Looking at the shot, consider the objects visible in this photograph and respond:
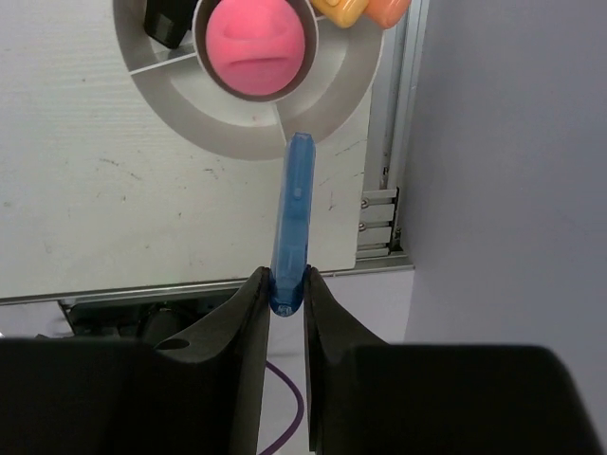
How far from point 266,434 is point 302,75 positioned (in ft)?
1.900

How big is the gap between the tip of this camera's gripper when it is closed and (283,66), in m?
0.086

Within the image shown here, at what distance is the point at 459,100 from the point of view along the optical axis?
305 mm

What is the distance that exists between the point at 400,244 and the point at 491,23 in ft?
0.833

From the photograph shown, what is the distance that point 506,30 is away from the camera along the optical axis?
0.246 metres

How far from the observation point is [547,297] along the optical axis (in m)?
0.248

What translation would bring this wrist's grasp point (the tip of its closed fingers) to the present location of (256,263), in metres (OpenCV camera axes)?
(-0.045, 0.016, 0.256)

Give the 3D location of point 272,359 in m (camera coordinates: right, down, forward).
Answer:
(-0.041, 0.168, 0.493)

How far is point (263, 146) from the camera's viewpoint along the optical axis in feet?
0.850

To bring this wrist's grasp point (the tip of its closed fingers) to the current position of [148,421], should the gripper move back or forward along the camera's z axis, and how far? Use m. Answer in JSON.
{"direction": "back", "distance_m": 0.111}

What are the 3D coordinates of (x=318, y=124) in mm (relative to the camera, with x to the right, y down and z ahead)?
(10, -75, 256)

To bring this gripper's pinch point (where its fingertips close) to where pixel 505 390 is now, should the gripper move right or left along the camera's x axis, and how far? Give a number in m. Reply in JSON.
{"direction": "right", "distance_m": 0.024}

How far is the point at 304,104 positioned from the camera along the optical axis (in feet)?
0.945

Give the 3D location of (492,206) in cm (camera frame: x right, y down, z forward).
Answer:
(14.8, -2.1, 28.9)

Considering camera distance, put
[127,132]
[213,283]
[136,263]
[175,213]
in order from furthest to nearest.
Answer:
1. [213,283]
2. [136,263]
3. [175,213]
4. [127,132]

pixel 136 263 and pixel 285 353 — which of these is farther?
pixel 285 353

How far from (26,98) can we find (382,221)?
1.145 ft

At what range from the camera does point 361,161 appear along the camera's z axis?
0.358 m

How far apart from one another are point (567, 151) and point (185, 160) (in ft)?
0.940

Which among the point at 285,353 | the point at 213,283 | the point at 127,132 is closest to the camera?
the point at 127,132

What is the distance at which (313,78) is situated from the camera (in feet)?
0.929

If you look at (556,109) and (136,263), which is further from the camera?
(136,263)

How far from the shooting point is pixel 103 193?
337 mm

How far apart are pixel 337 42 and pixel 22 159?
0.277 metres

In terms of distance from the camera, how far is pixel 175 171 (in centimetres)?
33.6

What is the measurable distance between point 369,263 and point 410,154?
133 millimetres

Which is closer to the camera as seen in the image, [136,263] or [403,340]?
[136,263]
